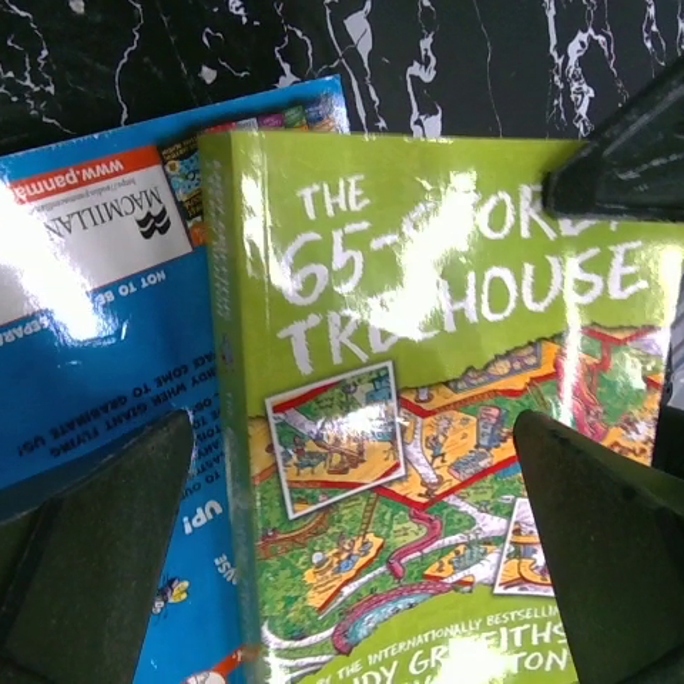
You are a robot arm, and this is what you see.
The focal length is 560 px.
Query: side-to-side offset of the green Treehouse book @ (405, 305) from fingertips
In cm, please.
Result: 1.3 right
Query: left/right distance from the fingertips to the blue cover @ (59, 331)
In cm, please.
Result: 7.1 left
